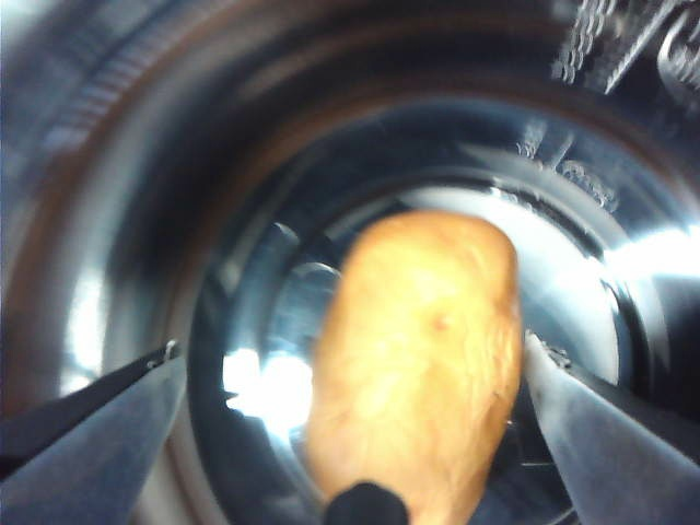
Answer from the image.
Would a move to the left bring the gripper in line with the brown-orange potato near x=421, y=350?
No
